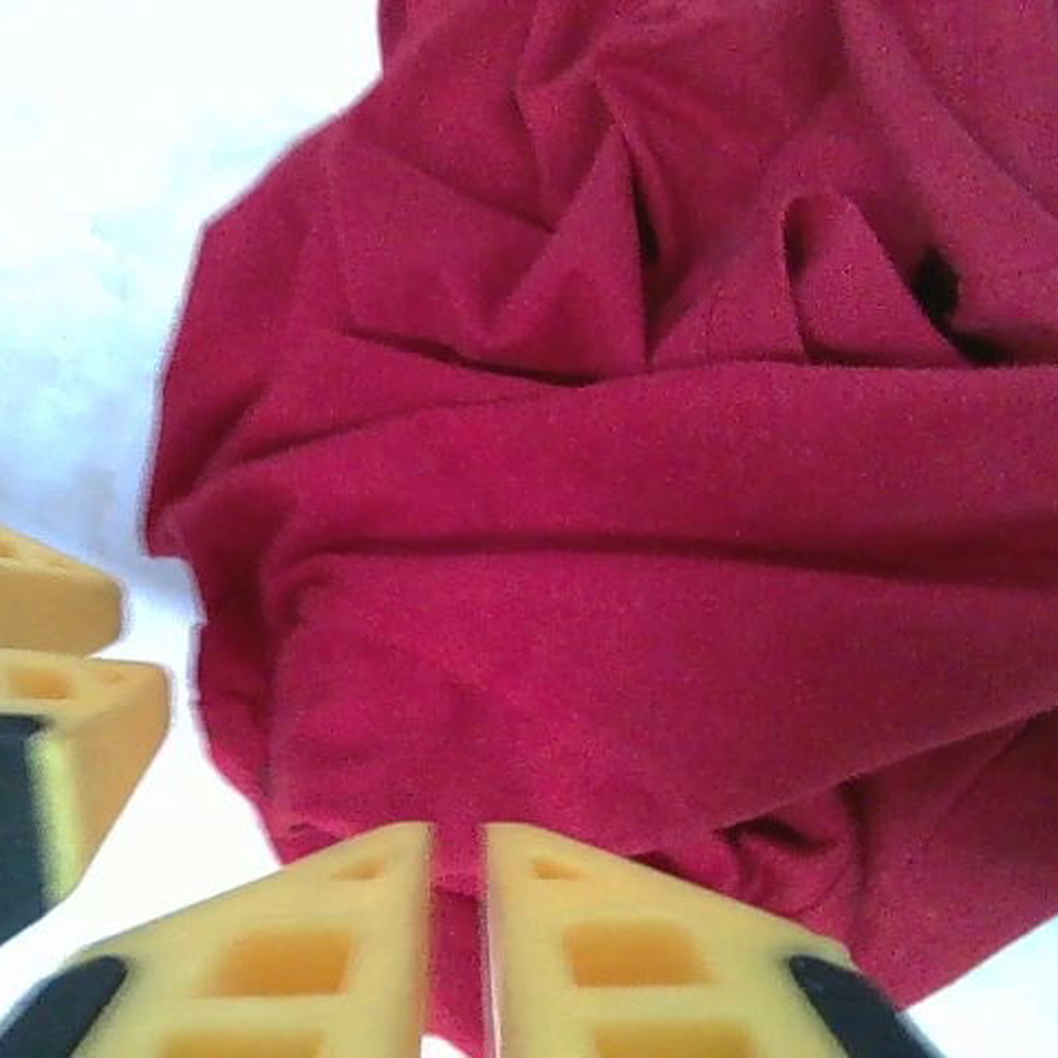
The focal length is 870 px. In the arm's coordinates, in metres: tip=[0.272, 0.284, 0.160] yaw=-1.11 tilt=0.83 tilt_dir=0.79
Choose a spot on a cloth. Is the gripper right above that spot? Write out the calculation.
Cloth: at (657, 479)
Spot straight below the gripper: (648, 843)
Gap right in the image: about 0.016 m
Gap up in the image: about 0.075 m
Image right, in the arm's axes = (cos(yaw), sin(yaw)) = (cos(-1.11), sin(-1.11)) = (0.445, -0.896)
Image up, in the arm's axes = (-sin(yaw), cos(yaw)) = (0.896, 0.445)
Move = gap right * image right + gap up * image up = 0.016 * (0.445, -0.896) + 0.075 * (0.896, 0.445) = (0.074, 0.019) m
New position = tip + move = (0.272, 0.284) + (0.074, 0.019) = (0.346, 0.303) m
Distance to move = sqrt(0.074^2 + 0.019^2) = 0.076 m
Lined up (within 0.02 m)? 0.076 >= 0.02, so no
